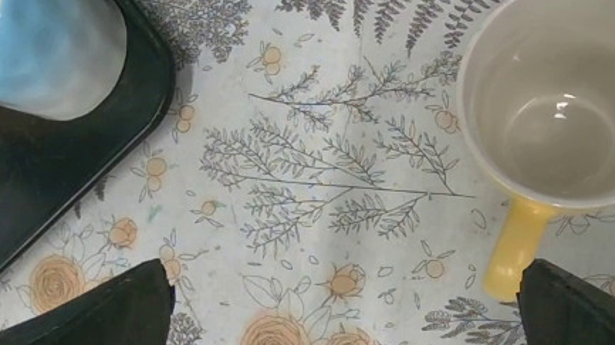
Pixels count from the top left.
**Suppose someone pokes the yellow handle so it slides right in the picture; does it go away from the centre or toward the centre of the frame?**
away from the centre

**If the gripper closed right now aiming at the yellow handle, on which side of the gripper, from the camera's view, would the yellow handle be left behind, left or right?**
right

